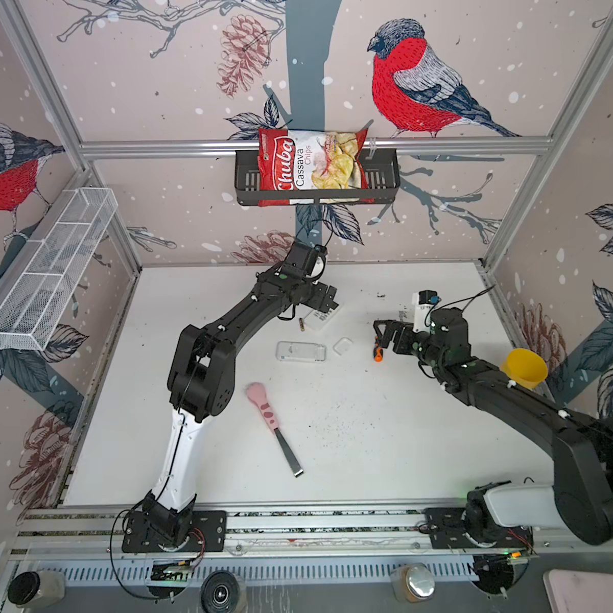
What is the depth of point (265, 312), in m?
0.67
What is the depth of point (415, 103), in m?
0.90
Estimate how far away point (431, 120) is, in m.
0.93
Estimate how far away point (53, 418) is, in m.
0.87
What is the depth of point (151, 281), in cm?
123.5
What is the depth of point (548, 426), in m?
0.48
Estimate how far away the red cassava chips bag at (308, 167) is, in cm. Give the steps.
Real span ≈ 25.0 cm
Edge pixels: (256, 167), (360, 167)
Span in the image = 360 − 256 = 104 px
Focal length ≈ 370 px
Distance from the camera = focal length × real span / span in the image = 370 × 25.0 / 104 = 88.9 cm
